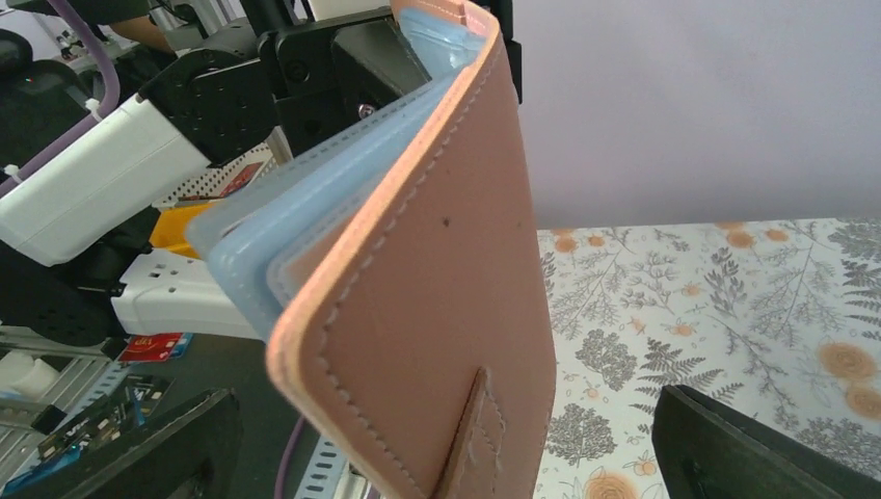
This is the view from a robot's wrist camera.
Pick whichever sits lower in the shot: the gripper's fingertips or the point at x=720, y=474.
The point at x=720, y=474
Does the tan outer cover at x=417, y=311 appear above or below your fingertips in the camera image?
Above
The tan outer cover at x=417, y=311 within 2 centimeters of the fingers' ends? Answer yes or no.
No
